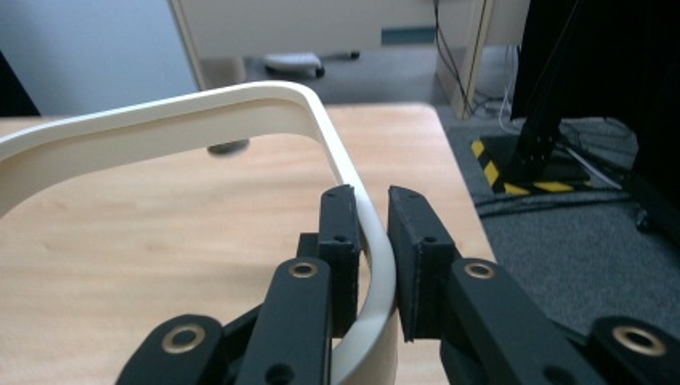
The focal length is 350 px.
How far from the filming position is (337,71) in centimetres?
202.6

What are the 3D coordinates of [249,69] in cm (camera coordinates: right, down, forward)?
(-54.2, -75.3, 211.6)

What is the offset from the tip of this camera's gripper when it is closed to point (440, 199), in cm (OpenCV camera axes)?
(8.3, -0.2, 20.0)

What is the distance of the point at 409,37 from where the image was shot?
1.359m

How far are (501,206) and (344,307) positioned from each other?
119.8cm

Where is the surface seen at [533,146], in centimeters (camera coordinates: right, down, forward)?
(69.0, -16.5, 122.5)

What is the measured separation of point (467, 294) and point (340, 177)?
0.283ft

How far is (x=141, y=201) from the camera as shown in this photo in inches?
13.28

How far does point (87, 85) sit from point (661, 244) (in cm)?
220.3

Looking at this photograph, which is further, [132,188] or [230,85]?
[230,85]

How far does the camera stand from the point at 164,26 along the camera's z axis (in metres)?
1.350

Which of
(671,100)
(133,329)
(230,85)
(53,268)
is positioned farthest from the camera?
(230,85)

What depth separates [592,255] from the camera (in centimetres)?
97.8

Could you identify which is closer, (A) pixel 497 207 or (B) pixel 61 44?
(A) pixel 497 207

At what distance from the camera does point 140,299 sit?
251mm

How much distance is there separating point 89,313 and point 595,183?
4.723 ft

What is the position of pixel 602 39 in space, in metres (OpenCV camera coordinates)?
(0.771, -0.450, 1.008)

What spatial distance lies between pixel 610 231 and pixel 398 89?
1.149 m

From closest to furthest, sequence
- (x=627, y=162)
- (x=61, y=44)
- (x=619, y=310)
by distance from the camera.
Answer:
(x=619, y=310) < (x=627, y=162) < (x=61, y=44)

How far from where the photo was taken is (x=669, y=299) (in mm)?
868

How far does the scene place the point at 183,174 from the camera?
36.7 cm

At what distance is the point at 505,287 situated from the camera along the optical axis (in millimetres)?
65

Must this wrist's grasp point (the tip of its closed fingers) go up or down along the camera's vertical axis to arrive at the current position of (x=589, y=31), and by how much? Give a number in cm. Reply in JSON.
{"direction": "up", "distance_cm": 46.1}

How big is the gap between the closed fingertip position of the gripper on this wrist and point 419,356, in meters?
0.138

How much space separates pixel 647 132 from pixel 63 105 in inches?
89.38

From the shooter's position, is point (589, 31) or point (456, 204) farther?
point (589, 31)

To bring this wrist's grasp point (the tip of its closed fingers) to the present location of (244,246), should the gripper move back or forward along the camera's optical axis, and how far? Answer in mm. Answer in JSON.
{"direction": "forward", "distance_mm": 172}
